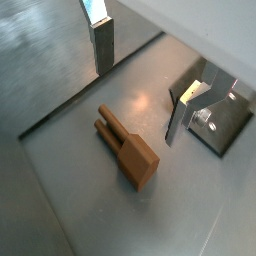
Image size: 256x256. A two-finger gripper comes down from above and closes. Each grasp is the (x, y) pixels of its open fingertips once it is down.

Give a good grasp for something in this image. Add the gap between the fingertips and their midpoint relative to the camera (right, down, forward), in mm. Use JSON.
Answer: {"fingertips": [[105, 170], [145, 133]], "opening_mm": 73, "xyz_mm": [3, 23, 223]}

